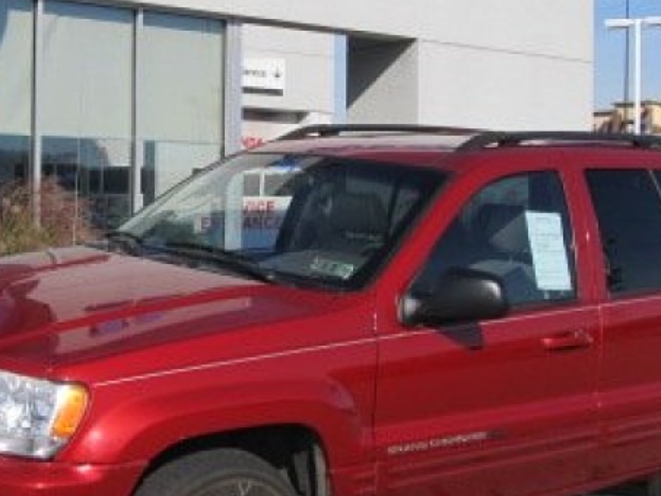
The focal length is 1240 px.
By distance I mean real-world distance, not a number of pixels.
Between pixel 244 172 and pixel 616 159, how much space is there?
167cm

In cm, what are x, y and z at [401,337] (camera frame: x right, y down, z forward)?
(25, 31, 445)

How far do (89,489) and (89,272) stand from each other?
124 cm

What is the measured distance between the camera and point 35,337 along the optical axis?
380 centimetres

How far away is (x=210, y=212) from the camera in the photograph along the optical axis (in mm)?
5425

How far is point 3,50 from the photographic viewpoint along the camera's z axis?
11.0 m

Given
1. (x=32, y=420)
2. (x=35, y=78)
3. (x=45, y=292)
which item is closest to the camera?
(x=32, y=420)

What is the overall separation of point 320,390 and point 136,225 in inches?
68.9

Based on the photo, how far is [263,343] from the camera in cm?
404

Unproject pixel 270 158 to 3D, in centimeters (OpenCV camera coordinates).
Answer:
(-27, -41, 565)

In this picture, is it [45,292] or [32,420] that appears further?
[45,292]

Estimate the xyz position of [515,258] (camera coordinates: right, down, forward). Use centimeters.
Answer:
(73, 4, 509)

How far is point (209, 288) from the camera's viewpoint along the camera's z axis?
441 centimetres

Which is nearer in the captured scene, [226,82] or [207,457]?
[207,457]

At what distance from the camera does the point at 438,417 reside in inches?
180

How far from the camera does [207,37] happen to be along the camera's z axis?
12.7 m

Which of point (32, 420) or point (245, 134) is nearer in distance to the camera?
point (32, 420)

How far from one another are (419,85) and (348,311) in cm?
1044

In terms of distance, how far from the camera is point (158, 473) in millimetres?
3869

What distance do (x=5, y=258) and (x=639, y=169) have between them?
2.89 m

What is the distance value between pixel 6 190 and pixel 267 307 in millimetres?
7218

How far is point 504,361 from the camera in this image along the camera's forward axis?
480cm

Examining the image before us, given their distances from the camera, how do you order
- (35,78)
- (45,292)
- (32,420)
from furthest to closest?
(35,78) > (45,292) > (32,420)
